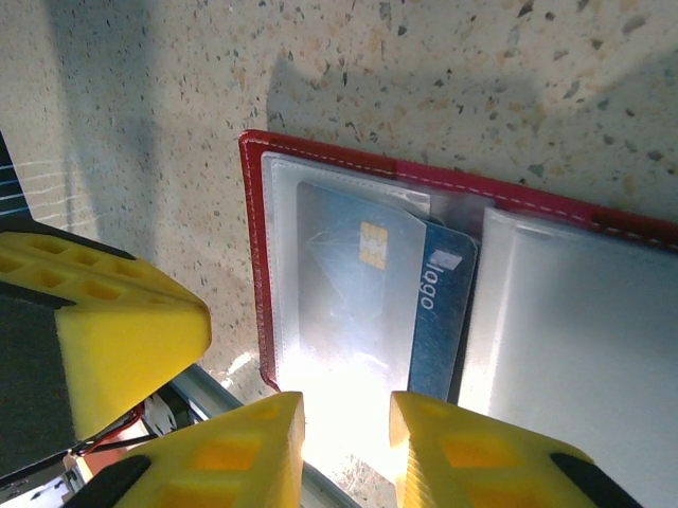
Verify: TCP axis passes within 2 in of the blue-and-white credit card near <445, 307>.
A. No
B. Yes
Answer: B. Yes
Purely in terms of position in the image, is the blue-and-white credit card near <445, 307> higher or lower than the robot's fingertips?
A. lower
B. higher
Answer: B. higher
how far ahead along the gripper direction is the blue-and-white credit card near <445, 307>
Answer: 1.4 cm.
